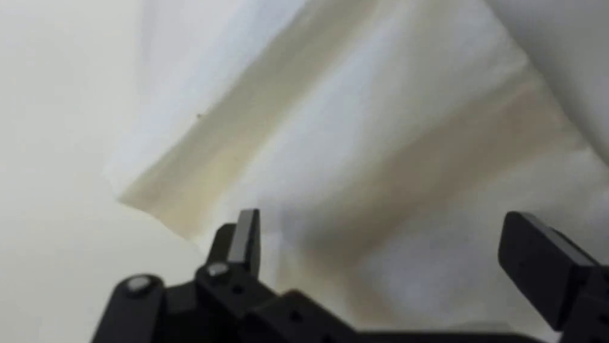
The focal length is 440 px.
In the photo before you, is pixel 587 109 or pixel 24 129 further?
pixel 24 129

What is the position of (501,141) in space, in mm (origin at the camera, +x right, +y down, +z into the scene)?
(72, -11, 163)

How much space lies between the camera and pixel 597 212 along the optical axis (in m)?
0.168

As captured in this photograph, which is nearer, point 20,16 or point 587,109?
point 587,109

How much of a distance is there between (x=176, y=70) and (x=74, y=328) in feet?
0.505

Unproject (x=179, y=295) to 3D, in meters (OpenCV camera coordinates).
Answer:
(-0.033, 0.032, 0.114)

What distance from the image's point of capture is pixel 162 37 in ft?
0.602

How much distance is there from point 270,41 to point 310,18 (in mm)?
17

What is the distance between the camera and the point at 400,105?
159mm

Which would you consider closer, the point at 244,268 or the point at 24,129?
the point at 244,268

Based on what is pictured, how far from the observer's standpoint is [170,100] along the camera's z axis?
186mm

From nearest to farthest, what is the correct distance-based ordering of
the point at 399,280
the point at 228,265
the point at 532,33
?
the point at 228,265 < the point at 532,33 < the point at 399,280

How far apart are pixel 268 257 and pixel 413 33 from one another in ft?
0.344

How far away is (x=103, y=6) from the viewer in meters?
0.184

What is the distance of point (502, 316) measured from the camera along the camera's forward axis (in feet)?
0.597

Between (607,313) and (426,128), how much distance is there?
8.2 centimetres

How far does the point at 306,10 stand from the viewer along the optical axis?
6.18 inches

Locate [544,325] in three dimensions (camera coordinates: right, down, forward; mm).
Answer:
(97, 63, 179)

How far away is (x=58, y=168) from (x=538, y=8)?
0.214 meters

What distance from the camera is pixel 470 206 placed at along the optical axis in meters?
0.175

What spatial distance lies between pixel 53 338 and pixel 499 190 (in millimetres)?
240

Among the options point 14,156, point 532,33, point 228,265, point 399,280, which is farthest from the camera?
point 14,156

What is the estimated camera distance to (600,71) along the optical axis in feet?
0.528
